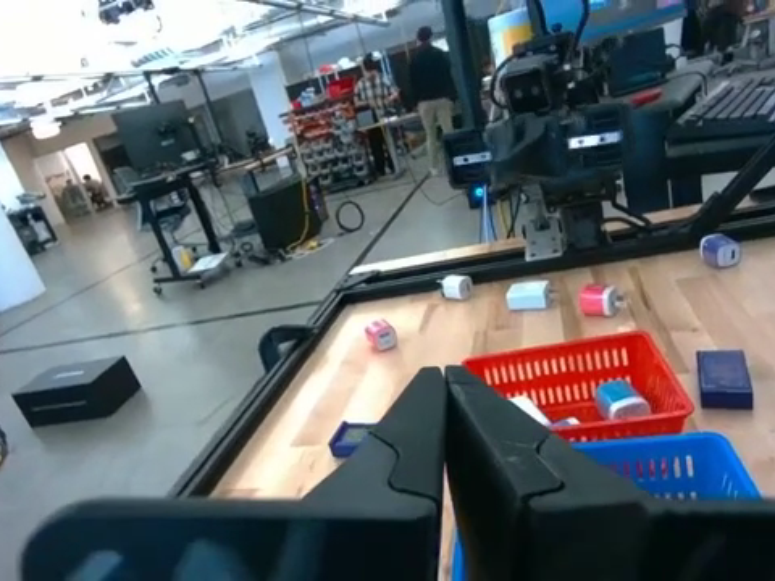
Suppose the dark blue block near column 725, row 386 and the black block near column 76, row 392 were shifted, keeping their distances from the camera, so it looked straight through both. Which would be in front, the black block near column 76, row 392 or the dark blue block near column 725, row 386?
The dark blue block
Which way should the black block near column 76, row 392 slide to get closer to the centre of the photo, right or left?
Right
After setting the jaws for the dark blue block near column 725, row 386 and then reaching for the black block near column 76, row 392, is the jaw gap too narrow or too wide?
Too narrow
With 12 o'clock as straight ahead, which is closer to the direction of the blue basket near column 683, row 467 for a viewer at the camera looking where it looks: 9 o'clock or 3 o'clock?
3 o'clock
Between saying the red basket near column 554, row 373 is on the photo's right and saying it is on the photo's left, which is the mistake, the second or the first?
The second
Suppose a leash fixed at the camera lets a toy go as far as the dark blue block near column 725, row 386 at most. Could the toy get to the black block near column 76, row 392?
No
